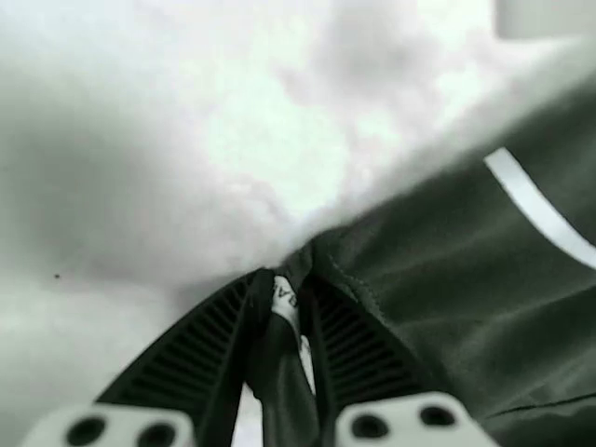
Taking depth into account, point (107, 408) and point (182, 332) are 27 mm apart.
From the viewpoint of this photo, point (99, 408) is 76 mm away.
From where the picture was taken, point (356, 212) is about 134 mm away.
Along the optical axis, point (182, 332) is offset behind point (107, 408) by 25 mm.
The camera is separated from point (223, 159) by 114 mm.
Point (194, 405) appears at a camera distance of 82 mm.
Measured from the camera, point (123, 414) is 74 mm away.
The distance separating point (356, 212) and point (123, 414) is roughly 86 mm.
